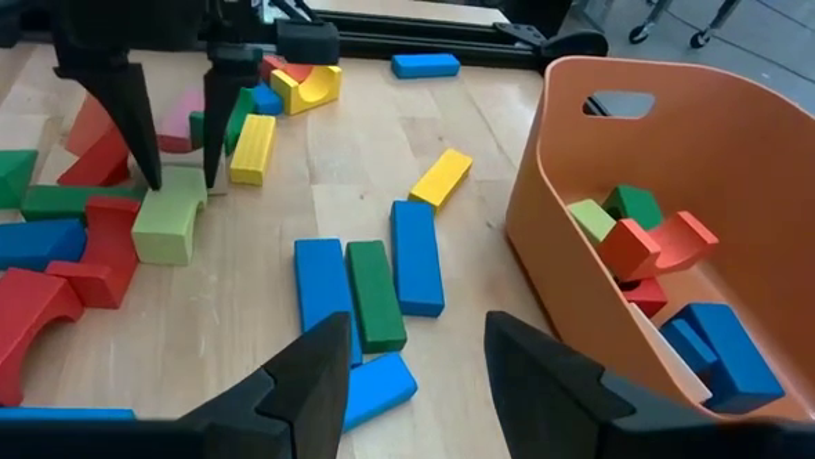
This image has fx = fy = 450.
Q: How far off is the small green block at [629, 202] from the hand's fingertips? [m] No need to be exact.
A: About 0.29m
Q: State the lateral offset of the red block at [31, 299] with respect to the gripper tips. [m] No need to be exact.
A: 0.18m left
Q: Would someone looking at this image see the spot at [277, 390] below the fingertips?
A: Yes
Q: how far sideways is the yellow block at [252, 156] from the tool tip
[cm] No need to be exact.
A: 10cm left
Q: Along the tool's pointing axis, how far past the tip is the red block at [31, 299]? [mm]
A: About 94mm
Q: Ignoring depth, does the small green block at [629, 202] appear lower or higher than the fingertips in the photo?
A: Higher
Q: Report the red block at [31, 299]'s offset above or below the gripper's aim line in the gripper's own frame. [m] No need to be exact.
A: 0.04m down
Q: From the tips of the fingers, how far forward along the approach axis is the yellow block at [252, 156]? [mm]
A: About 233mm
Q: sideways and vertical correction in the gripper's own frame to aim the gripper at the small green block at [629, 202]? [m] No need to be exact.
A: 0.18m right, then 0.03m down
